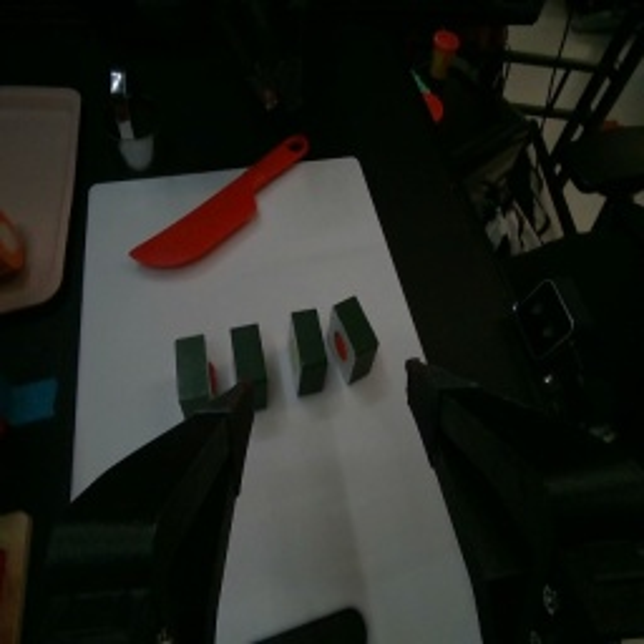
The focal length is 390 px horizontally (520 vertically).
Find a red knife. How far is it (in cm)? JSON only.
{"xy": [225, 207], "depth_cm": 37.7}
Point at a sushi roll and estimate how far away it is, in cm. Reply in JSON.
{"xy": [250, 358], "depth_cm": 27.5}
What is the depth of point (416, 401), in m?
0.14
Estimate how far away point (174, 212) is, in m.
0.37
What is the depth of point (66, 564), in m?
0.07
